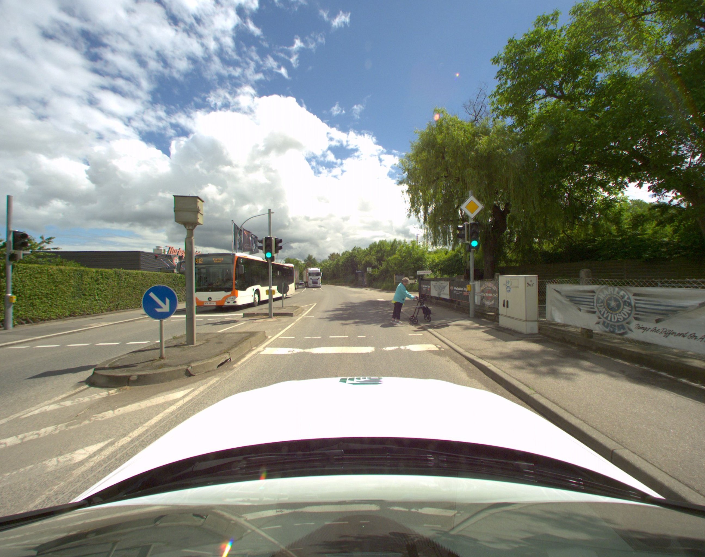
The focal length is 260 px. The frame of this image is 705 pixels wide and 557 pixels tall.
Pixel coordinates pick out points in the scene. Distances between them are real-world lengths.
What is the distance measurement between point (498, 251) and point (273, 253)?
55.4 feet

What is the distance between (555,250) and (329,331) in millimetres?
17757

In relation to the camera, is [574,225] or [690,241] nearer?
[690,241]

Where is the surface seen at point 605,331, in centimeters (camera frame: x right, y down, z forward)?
(426, 92, 453)

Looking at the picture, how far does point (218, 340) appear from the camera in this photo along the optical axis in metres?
5.97

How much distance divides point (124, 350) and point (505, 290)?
30.5 feet

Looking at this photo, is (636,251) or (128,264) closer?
(636,251)

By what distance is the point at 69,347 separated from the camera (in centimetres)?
628

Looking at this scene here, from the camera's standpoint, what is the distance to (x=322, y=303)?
1643 cm

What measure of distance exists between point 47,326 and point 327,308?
10.3 meters

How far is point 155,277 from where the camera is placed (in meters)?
15.2

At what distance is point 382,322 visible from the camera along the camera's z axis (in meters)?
9.04

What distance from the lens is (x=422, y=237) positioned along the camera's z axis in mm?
21511

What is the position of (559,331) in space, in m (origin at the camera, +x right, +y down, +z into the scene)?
(4.25, 1.14, 5.56)

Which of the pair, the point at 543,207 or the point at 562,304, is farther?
the point at 543,207

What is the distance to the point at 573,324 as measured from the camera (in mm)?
5178

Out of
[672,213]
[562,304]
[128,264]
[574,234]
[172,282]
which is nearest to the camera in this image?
[562,304]

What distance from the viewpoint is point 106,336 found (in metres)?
7.59

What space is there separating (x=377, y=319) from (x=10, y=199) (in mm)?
12436

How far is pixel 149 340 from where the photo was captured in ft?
22.4

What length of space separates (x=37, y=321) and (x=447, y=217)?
2035 centimetres

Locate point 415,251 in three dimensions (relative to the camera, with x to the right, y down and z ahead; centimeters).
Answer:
(804, -343, 3679)

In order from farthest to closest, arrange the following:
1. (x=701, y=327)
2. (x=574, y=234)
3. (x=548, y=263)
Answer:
(x=574, y=234)
(x=548, y=263)
(x=701, y=327)
